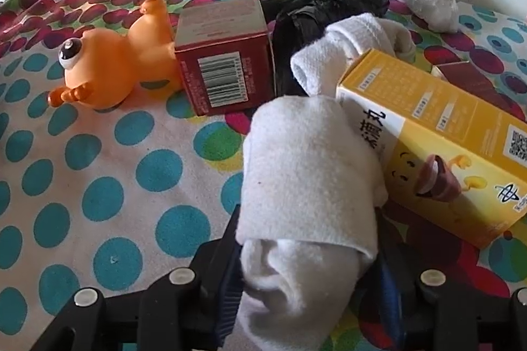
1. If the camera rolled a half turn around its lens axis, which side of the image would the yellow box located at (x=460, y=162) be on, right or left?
Left.
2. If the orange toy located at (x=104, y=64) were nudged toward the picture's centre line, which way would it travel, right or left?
Right.
